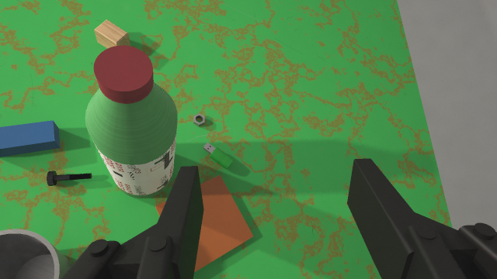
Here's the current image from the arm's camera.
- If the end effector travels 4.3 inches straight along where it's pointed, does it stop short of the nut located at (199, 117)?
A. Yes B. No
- A. Yes
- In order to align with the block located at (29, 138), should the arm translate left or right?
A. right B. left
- B. left
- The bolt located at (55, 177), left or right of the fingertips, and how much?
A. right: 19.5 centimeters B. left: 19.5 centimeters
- B. left: 19.5 centimeters
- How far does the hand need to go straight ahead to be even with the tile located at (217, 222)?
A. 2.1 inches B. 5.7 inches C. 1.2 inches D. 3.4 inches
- B. 5.7 inches
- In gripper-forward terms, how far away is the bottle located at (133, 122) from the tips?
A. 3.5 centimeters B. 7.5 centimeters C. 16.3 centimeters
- B. 7.5 centimeters
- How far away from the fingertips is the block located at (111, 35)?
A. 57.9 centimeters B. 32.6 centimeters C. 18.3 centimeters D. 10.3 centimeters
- B. 32.6 centimeters
